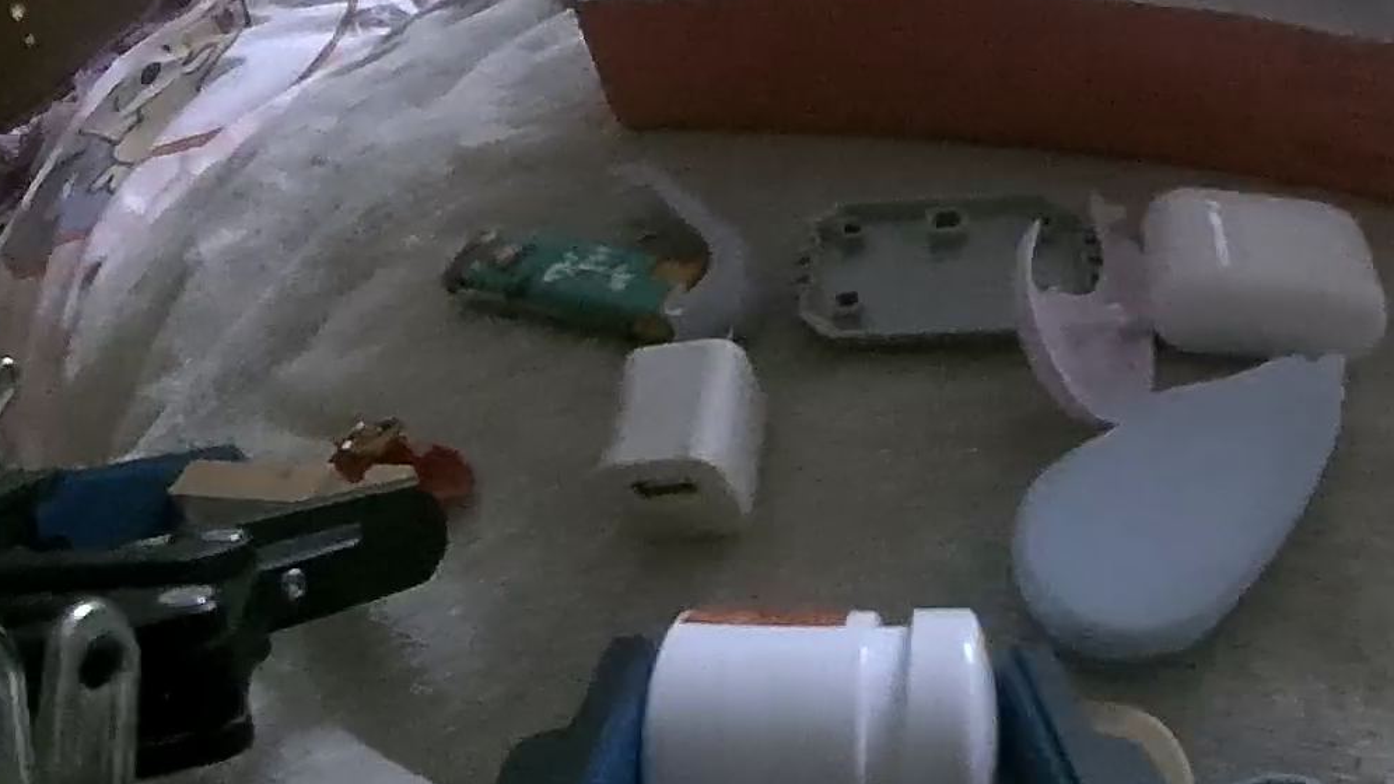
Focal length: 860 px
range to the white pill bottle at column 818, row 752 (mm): 96
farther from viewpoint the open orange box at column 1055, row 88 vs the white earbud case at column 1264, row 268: open orange box
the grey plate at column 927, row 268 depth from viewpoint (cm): 19.5
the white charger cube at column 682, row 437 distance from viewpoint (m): 0.150
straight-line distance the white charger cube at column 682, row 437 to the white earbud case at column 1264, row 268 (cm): 12.3
